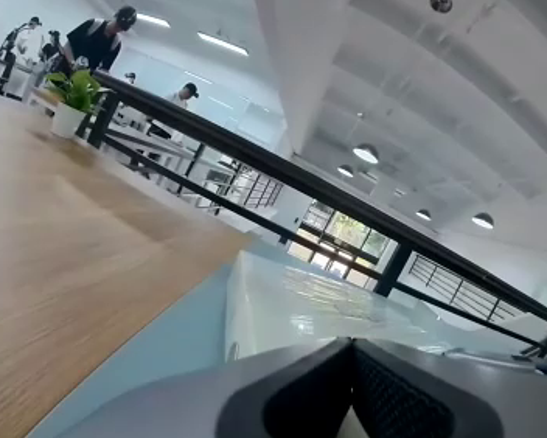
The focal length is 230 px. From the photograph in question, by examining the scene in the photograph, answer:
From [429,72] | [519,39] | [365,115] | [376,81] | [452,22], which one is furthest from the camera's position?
[365,115]

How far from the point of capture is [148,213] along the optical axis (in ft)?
1.65

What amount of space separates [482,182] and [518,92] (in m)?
2.84

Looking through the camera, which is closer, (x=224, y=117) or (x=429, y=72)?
(x=429, y=72)

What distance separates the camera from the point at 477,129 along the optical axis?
2.85 m

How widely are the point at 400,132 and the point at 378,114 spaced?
641 millimetres

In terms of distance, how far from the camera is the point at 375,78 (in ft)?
11.57

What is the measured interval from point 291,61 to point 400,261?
2716 millimetres

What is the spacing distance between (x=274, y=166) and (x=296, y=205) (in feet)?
21.85

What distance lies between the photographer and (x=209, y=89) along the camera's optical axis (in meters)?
4.93

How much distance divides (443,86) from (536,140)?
165.7 cm

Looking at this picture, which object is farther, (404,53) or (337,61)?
(337,61)

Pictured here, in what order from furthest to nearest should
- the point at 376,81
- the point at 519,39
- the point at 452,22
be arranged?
the point at 376,81 > the point at 452,22 > the point at 519,39

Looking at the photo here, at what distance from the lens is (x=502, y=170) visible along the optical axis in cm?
312.3

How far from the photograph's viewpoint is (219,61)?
177.35 inches

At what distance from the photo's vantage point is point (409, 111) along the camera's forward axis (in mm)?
3552

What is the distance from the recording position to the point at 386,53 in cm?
283.7

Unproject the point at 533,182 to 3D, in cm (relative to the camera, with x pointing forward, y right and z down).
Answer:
(269.4, 483.3, -81.7)

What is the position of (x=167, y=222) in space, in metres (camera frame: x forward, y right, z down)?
(0.508, -0.225, 0.007)

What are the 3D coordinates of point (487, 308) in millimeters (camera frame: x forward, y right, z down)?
(3455, 4454, 1975)

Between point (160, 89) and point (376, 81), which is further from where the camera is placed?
point (160, 89)

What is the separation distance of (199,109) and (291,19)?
3.62 meters

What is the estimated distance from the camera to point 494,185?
3.63 m
